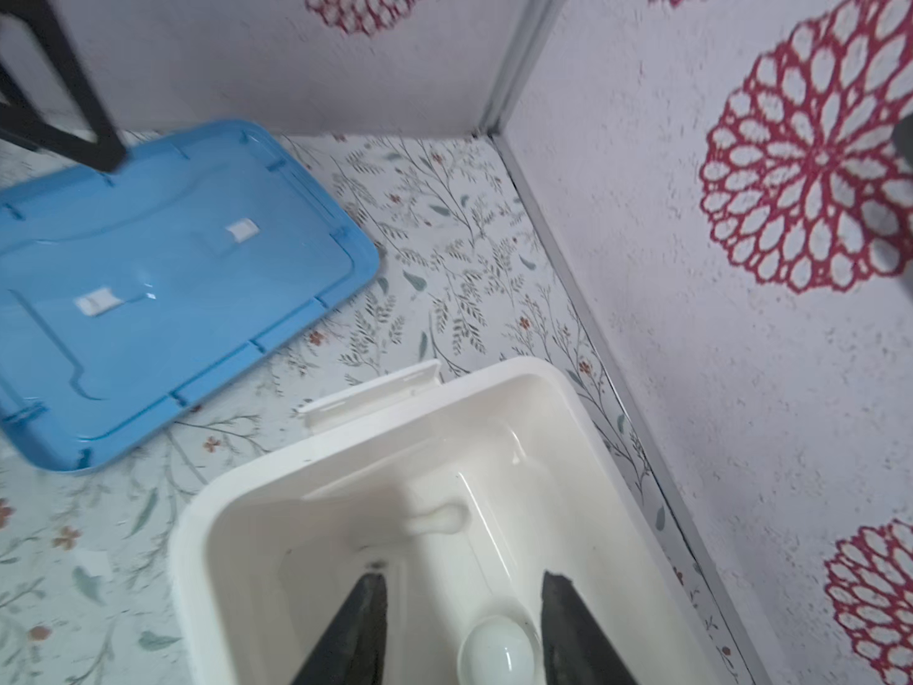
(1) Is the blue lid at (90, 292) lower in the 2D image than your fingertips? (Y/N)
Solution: N
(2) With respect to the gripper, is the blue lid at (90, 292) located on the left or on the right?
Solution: left
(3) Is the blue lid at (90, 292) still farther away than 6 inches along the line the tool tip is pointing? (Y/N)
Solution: Y
